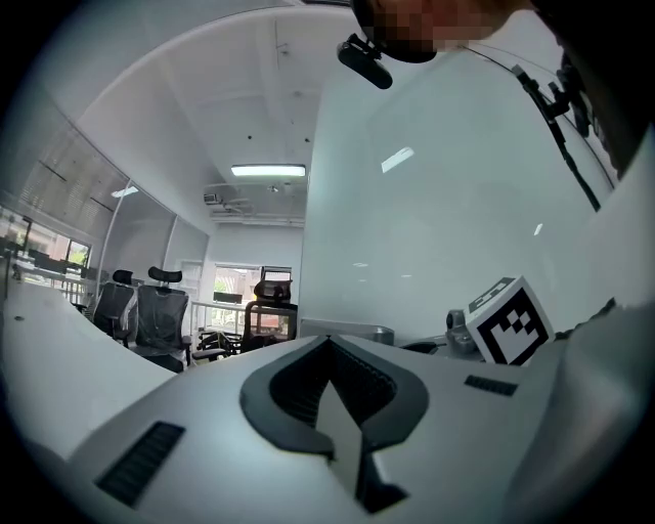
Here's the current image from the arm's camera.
<question>Checking: how far is the point located at (268,171) from my camera right now, in m? Leave out the unit.</question>
<answer>2.17</answer>
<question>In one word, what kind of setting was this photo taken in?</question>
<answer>Office</answer>
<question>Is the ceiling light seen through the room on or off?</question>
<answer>The ceiling light is on.</answer>
<question>How far is point (239,275) from where the picture was taken, in m? Leave out the unit.</question>
<answer>3.83</answer>
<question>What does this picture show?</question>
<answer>A fisheye view past a gripper's dark jaws shows a bright room with black mesh chairs, glossy pale panels, a cube with a black-and-white marker pattern, and part of a person at the top.</answer>
<question>What is the direct line distance between the point located at (268,171) and point (264,216), in m? Leave out the unit.</question>
<answer>1.84</answer>
<question>From the camera, how far is point (272,313), in m? Leave out the unit.</question>
<answer>1.10</answer>
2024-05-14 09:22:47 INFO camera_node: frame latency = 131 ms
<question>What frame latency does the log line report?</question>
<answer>The log line reports a frame latency of 131 ms.</answer>
